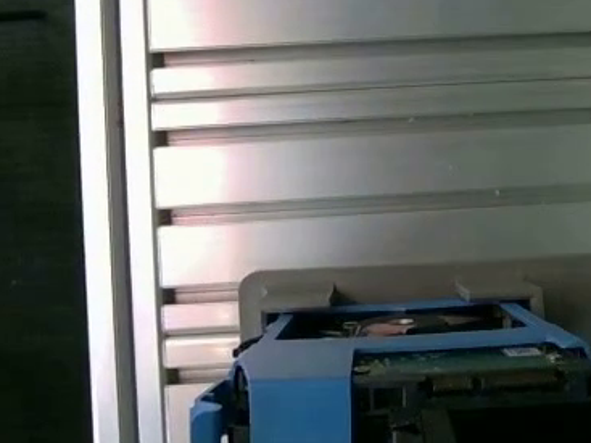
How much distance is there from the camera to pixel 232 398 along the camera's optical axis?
0.178 m

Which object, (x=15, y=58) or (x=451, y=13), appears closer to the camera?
(x=451, y=13)

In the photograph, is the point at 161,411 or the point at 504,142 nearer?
the point at 504,142

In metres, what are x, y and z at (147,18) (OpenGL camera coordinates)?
(-0.075, 0.104, -0.332)

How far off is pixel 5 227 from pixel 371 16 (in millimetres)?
1033

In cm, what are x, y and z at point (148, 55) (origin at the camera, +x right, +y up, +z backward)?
(-7.4, 8.5, -33.1)

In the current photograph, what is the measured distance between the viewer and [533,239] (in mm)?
310

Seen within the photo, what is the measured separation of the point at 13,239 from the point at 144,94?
3.135 feet

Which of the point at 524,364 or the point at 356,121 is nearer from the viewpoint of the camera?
the point at 524,364

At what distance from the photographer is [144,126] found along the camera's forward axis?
1.086ft

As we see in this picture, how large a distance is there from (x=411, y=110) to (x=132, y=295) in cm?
16.8

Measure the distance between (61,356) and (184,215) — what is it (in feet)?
3.091

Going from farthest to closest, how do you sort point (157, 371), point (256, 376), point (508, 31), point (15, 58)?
point (15, 58) > point (157, 371) > point (508, 31) > point (256, 376)

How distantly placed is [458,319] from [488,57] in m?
0.136

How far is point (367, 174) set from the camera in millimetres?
319

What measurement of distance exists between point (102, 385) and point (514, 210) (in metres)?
0.224

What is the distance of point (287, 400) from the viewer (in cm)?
16.6

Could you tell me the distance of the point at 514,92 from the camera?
0.310 meters

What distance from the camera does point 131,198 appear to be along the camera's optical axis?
13.14 inches

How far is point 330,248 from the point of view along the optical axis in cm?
32.2

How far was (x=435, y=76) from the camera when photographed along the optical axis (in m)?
0.314

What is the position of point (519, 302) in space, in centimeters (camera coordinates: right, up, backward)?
(9.8, -3.6, -27.3)

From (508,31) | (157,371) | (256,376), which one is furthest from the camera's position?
(157,371)
